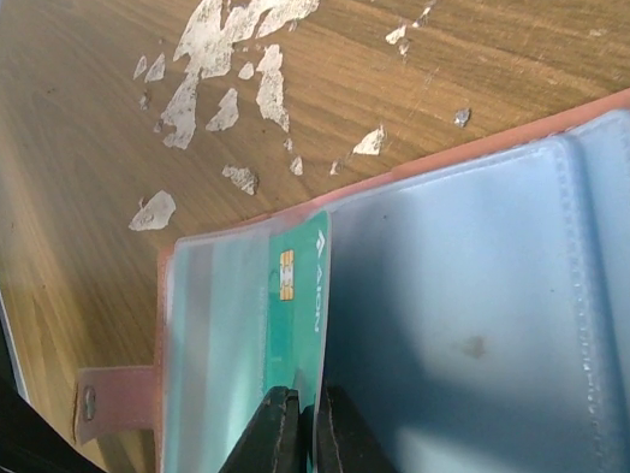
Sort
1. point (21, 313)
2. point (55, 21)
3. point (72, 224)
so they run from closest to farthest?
point (72, 224), point (21, 313), point (55, 21)

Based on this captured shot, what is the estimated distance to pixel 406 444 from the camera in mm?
96

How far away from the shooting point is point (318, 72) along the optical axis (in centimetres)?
13.1

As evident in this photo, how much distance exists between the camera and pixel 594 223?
0.077 metres

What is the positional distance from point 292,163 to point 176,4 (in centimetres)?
11.1

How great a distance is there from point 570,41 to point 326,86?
0.060 metres

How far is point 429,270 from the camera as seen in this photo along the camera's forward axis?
9.7cm

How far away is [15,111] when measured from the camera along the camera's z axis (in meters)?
0.368

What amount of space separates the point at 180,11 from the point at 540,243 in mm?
172

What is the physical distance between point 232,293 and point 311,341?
4.8cm

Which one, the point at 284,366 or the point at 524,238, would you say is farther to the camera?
the point at 284,366

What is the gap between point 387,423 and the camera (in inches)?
3.93

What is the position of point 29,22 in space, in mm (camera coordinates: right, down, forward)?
(-227, -170, 371)

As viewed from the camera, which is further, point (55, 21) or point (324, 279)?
point (55, 21)

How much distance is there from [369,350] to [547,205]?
0.048 m

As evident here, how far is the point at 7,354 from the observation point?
0.302m

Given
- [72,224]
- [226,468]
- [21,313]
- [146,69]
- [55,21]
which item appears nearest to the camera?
[226,468]

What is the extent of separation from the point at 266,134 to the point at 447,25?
2.37 inches

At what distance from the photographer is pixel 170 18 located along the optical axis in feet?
0.651

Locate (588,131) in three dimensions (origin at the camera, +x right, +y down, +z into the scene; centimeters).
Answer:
(4.6, -1.8, 8.0)

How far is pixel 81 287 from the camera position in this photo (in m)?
0.229

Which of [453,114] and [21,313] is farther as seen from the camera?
[21,313]

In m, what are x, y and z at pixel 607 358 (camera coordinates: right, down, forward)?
(0.046, 0.019, 0.074)
